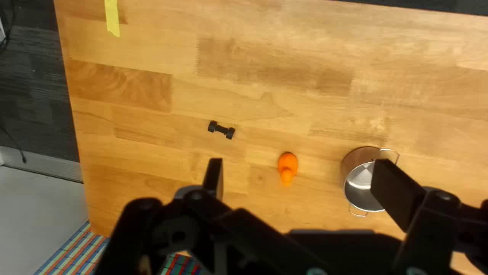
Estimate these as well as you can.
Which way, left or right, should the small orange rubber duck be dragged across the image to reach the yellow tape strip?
left

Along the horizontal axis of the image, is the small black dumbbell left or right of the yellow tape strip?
right

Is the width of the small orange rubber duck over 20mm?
yes

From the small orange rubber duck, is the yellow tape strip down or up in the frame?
up

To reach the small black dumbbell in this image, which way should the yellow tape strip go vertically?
down

